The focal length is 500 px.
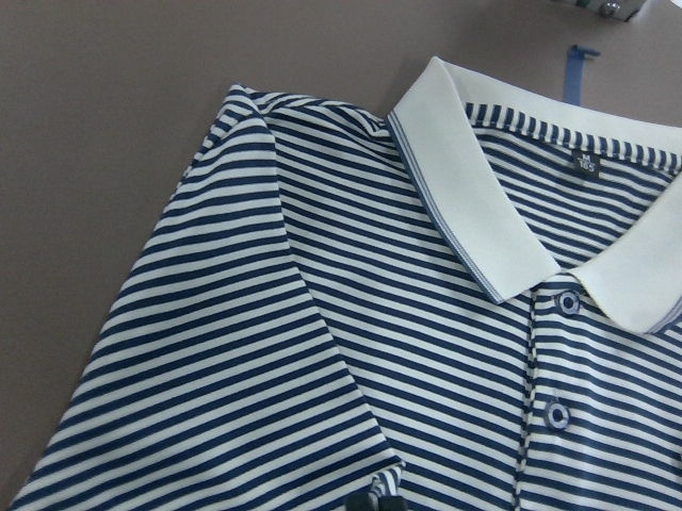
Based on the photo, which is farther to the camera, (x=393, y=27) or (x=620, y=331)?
(x=393, y=27)

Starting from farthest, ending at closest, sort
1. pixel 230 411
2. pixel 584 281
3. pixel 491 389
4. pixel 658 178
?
pixel 658 178, pixel 584 281, pixel 491 389, pixel 230 411

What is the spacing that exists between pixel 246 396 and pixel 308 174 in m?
0.10

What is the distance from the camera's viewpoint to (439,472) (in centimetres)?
19.0

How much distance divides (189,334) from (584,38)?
268 mm

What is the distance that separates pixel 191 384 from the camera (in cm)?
18.5

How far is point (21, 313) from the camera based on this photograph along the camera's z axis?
18.7cm

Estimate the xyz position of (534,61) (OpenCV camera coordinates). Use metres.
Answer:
(0.106, -0.109, 0.272)

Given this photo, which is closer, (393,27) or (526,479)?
(526,479)

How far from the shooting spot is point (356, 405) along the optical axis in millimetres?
190

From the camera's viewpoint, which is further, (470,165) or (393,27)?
(393,27)

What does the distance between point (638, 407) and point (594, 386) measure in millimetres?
22

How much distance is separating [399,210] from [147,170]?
0.11m

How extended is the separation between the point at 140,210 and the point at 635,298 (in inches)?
8.79

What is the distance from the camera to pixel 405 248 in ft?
0.73

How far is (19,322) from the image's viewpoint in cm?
18.6

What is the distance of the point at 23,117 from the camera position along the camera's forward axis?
8.37 inches

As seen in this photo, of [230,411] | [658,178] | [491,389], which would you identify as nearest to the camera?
[230,411]

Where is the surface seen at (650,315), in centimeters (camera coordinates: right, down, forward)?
(14.0, 2.6, 22.3)

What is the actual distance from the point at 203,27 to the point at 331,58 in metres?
0.07

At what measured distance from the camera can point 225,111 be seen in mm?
220

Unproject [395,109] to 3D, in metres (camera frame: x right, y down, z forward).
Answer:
(0.026, -0.071, 0.235)

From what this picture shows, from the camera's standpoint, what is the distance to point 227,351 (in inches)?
7.51
